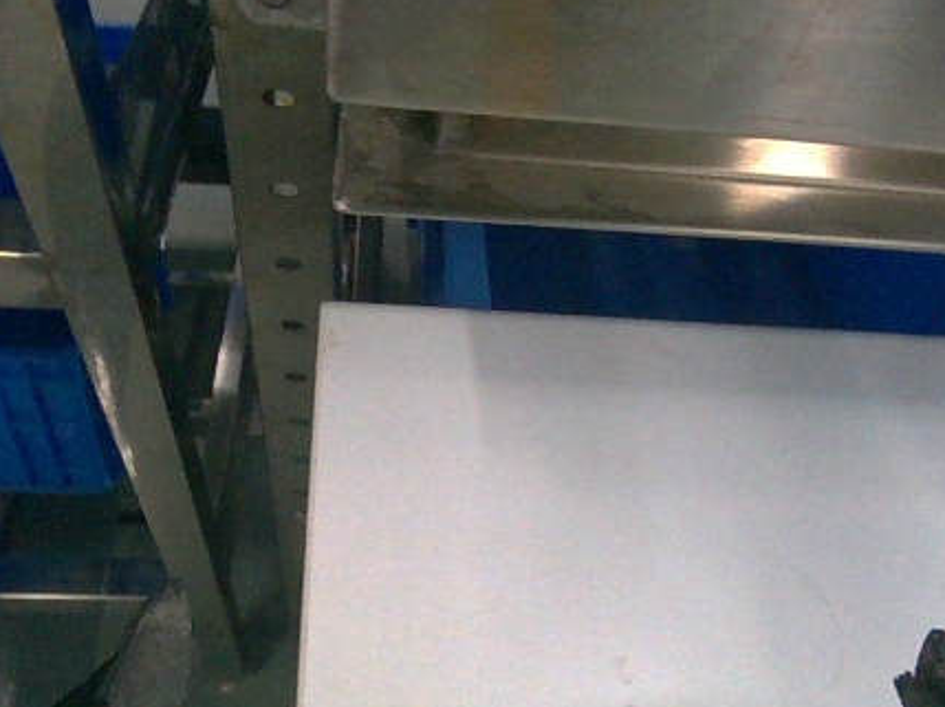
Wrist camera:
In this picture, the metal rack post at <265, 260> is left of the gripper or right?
The metal rack post at <265, 260> is positioned to the gripper's left.
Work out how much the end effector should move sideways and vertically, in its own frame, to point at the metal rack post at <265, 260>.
The alignment correction needed for the metal rack post at <265, 260> in the gripper's own frame is 10.5cm to the left and 6.5cm down.
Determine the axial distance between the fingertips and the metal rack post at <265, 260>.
The gripper's remaining advance to be level with the metal rack post at <265, 260> is 37.1cm.
